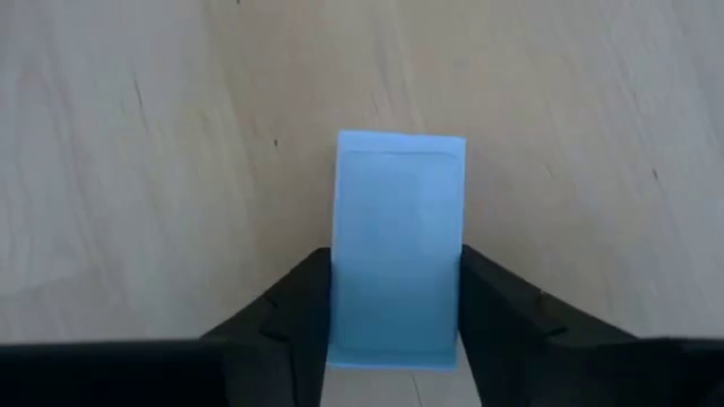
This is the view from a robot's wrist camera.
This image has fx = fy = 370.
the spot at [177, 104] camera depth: 10.7 centimeters.
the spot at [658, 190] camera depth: 10.7 centimeters.
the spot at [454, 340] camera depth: 9.3 centimeters.
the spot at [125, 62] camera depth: 10.7 centimeters.
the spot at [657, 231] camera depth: 10.7 centimeters.
